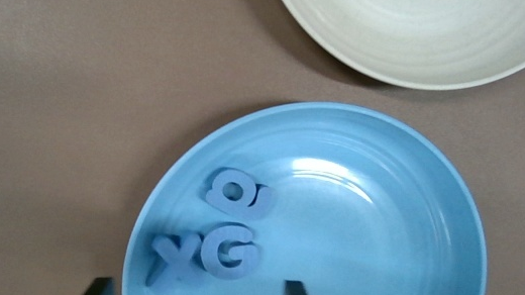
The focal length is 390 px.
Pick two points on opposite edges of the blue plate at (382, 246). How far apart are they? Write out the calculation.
Real size: about 18.7 cm
Opposite edges: (123, 274), (479, 219)
Size in the image = sqrt((479 - 123)^2 + (274 - 219)^2) = 360 px
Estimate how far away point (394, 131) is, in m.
0.202
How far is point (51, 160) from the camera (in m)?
0.211
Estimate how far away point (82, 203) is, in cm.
21.6
